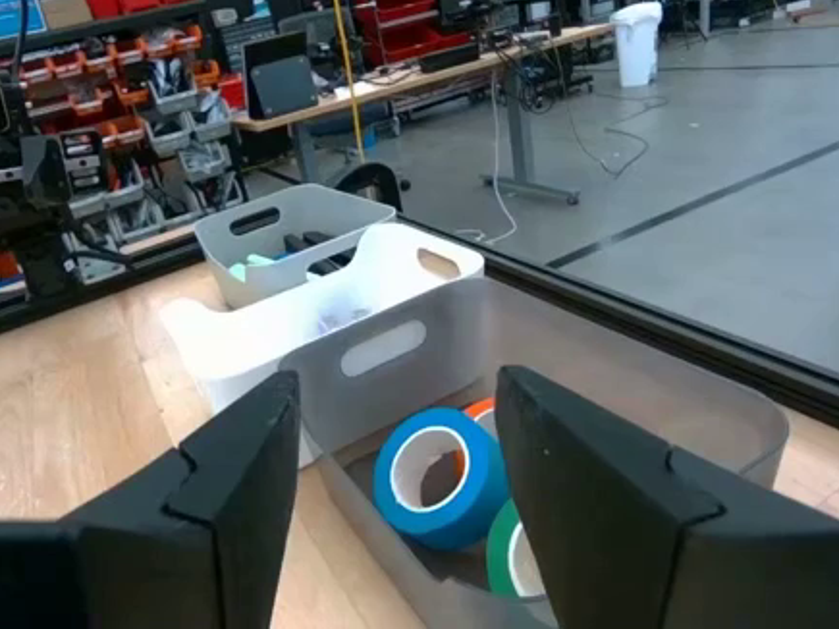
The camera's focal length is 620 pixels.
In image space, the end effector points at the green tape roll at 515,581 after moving down.
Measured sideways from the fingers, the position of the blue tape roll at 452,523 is 4.0 cm right.
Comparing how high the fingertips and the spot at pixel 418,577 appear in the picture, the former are higher.
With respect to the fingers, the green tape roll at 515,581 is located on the right.
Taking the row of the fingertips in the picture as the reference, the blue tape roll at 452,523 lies below it.
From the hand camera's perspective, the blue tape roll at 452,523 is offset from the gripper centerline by 13.7 cm down.
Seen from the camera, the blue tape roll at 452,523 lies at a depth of 27.1 cm.
